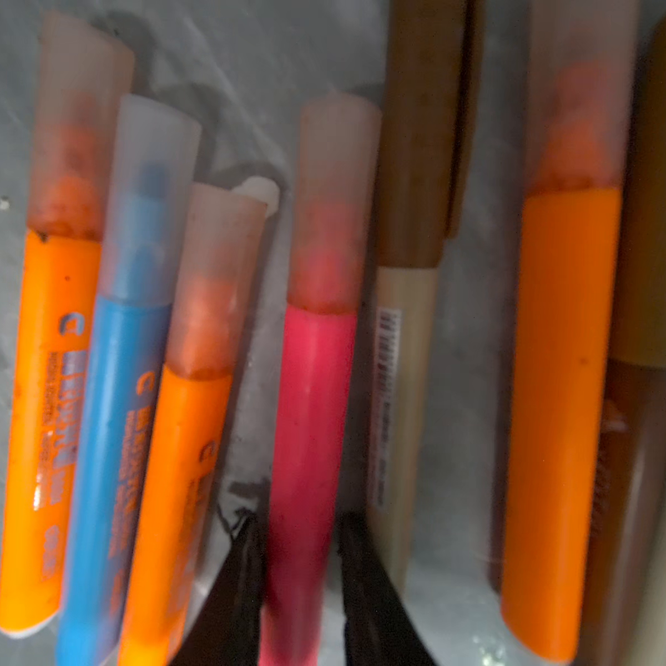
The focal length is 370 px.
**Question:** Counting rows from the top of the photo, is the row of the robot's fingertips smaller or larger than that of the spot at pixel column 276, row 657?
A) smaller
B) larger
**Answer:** A

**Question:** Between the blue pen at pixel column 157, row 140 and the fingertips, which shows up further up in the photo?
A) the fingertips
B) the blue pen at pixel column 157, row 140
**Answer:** B

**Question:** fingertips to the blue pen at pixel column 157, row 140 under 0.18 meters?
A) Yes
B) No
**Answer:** A

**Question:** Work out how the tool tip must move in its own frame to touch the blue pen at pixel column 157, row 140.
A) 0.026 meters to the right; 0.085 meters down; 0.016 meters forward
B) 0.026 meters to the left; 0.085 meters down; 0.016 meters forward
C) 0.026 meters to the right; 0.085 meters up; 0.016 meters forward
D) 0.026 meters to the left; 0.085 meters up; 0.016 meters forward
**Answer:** D

